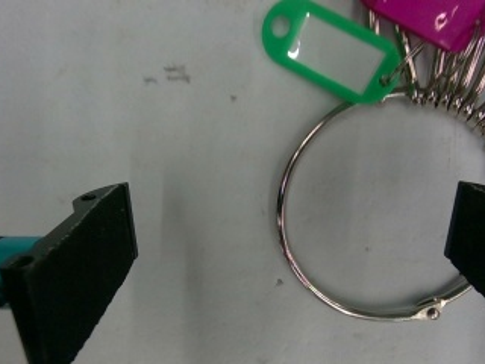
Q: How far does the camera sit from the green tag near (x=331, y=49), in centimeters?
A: About 10.7 cm from the camera.
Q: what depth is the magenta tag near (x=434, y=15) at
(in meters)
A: Depth: 0.102 m.
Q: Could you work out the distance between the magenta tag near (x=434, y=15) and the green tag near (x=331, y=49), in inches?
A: Around 1.3 in.
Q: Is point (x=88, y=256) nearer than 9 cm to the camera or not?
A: yes
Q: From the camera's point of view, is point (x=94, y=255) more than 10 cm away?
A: no
